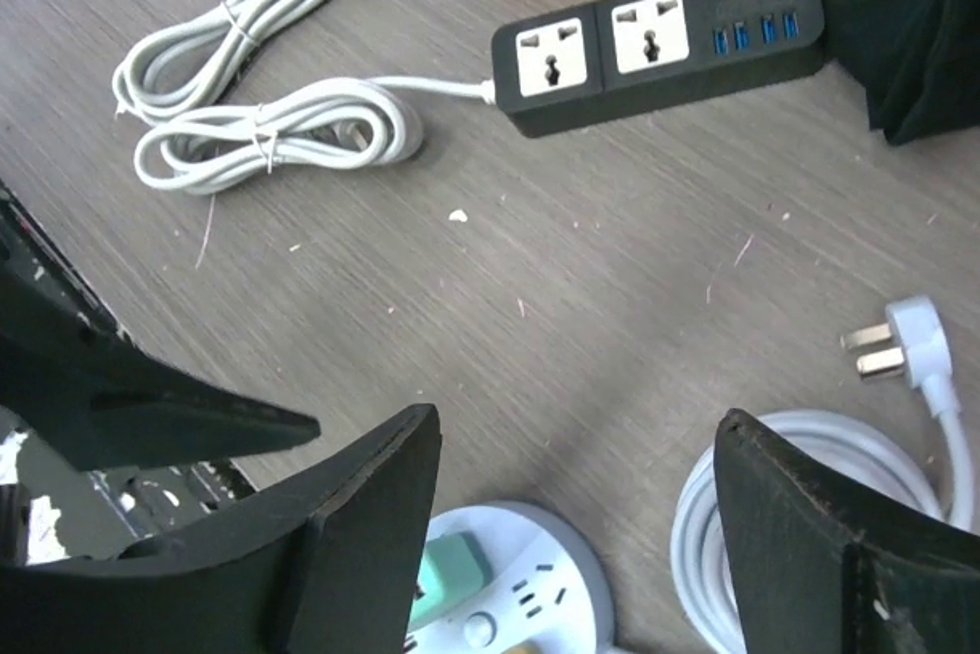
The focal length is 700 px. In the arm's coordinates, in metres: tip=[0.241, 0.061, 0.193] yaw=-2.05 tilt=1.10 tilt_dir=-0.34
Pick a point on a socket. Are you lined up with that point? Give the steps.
Socket: at (532, 585)
Where the gripper would land if it went straight down: (679, 457)
Gap right in the picture ≈ -0.063 m
Gap up in the picture ≈ -0.055 m
Picture right, in the arm's axes = (cos(yaw), sin(yaw)) = (cos(-2.05), sin(-2.05)) = (-0.461, -0.887)
Picture up, in the arm's axes = (-sin(yaw), cos(yaw)) = (0.887, -0.461)
Move = gap right * picture right + gap up * picture up = -0.063 * (-0.461, -0.887) + (-0.055) * (0.887, -0.461) = (-0.020, 0.081) m
New position = tip + move = (0.241, 0.061) + (-0.020, 0.081) = (0.221, 0.142) m
Length of the move = sqrt((-0.020)^2 + 0.081^2) = 0.083 m
Lined up (within 0.02 m)? 0.083 >= 0.02, so no
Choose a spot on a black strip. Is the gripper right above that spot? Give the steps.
Black strip: at (662, 39)
Where the gripper would land if it went straight down: (679, 457)
Gap right in the picture ≈ 0.002 m
Gap up in the picture ≈ 0.191 m
Picture right, in the arm's axes = (cos(yaw), sin(yaw)) = (cos(-2.05), sin(-2.05)) = (-0.461, -0.887)
Picture up, in the arm's axes = (-sin(yaw), cos(yaw)) = (0.887, -0.461)
Move = gap right * picture right + gap up * picture up = 0.002 * (-0.461, -0.887) + 0.191 * (0.887, -0.461) = (0.168, -0.090) m
New position = tip + move = (0.241, 0.061) + (0.168, -0.090) = (0.409, -0.029) m
Length of the move = sqrt(0.168^2 + (-0.090)^2) = 0.191 m
Lined up (within 0.02 m)? 0.191 >= 0.02, so no
